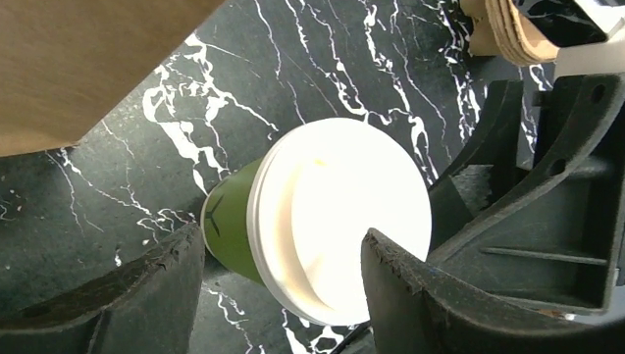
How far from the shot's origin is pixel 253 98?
0.288 m

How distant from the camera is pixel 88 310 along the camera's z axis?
0.236ft

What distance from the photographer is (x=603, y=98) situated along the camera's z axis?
17.6 cm

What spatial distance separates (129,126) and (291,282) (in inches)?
5.74

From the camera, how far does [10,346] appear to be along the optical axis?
4.3 cm

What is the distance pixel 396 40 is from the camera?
0.373 meters

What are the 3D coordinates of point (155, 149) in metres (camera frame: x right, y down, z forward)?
(-0.094, -0.016, 0.248)

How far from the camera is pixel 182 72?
10.31 inches

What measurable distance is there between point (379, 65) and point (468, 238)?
0.206m

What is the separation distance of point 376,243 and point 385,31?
28.3 centimetres

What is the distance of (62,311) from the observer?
2.83 inches

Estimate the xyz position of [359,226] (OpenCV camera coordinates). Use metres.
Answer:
(0.019, 0.020, 0.173)

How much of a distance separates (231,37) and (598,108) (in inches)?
8.33

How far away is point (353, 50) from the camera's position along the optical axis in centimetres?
34.5

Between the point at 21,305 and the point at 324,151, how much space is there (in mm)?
171

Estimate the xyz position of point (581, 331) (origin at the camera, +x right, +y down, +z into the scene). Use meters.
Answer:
(0.027, 0.015, 0.043)

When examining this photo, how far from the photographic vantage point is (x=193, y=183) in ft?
0.849

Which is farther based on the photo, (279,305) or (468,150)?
(279,305)

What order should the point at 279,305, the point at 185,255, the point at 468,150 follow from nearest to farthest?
the point at 185,255
the point at 468,150
the point at 279,305

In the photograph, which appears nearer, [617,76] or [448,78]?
[617,76]

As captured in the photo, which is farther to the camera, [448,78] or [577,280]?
[448,78]

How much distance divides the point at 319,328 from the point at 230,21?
0.726 feet

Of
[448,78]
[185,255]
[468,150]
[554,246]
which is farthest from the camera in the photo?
[448,78]
